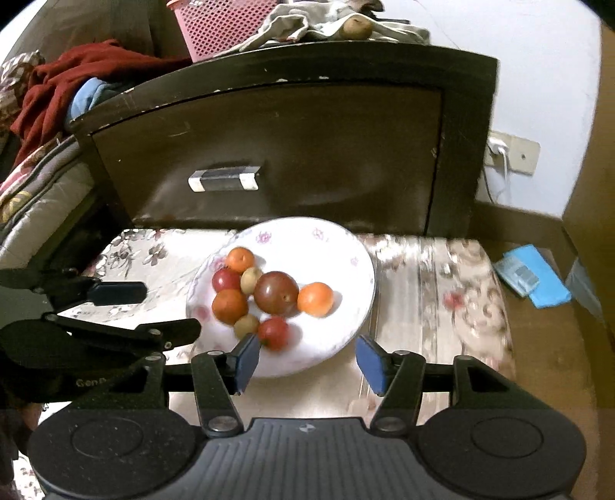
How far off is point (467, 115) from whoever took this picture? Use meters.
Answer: ~0.193 meters.
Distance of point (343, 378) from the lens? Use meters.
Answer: ~0.224 meters.
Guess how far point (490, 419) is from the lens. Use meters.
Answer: ~0.050 meters.
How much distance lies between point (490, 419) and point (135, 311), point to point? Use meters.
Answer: ~0.365 meters.
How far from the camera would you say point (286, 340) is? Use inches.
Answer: ~9.0 inches.
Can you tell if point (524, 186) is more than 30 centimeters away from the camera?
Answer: Yes.
